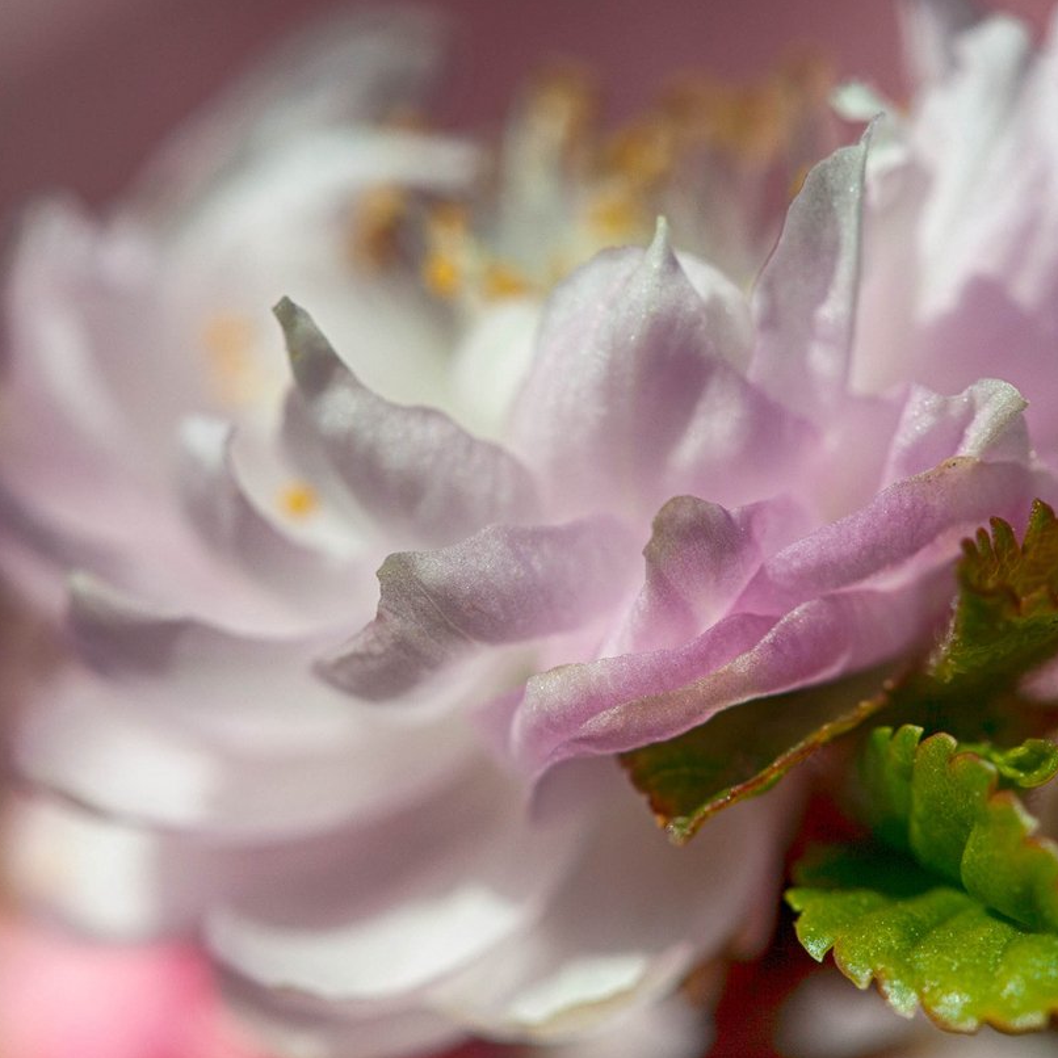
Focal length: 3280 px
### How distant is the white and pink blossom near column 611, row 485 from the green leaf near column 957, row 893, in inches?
0.5in

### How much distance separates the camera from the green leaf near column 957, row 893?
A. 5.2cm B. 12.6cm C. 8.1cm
C

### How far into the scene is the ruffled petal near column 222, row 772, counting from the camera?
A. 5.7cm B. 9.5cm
B

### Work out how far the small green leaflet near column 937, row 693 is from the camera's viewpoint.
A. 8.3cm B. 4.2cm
A

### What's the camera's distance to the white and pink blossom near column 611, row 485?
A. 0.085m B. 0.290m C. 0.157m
A

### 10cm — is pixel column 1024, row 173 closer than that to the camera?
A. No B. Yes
B

